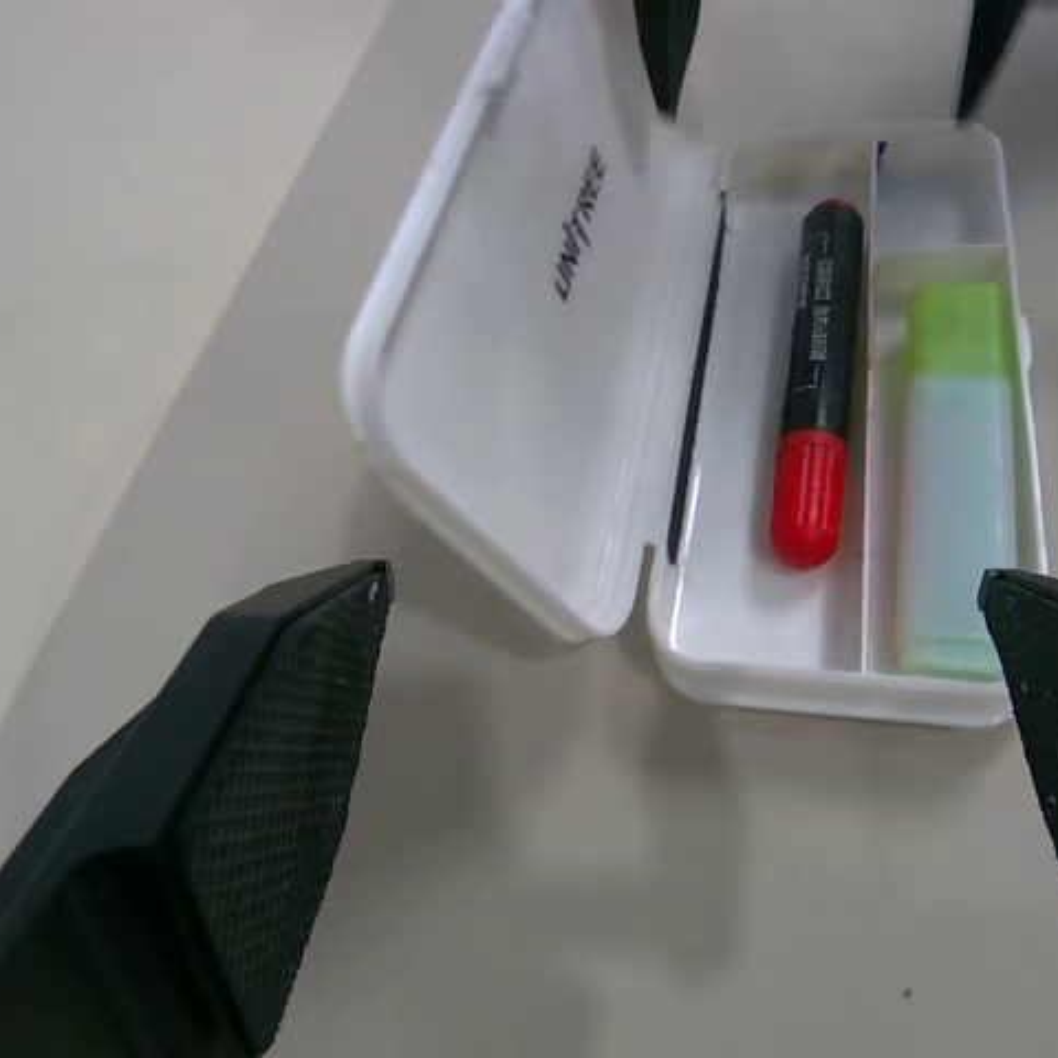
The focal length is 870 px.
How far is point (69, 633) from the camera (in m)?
0.245
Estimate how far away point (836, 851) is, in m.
0.167
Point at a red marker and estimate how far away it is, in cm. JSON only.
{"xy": [814, 382], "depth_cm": 21.0}
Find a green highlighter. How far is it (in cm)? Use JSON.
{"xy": [962, 472], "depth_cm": 20.2}
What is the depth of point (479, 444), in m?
0.150
